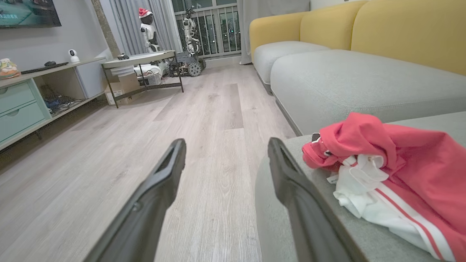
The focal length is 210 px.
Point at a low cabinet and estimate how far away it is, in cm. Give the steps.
Position in the image: (3, 107)
Edges: (10, 78), (38, 128)
Apparent size = √((38 − 10)² + (128 − 78)²) = 57 px
Actual size ≈ 37.6 cm
Depth = focal length × actual size / apparent size = 210 × 37.6 / 57 = 138.5 cm
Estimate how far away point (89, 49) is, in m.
2.560
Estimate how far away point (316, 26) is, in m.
2.069
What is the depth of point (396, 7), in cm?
108.2
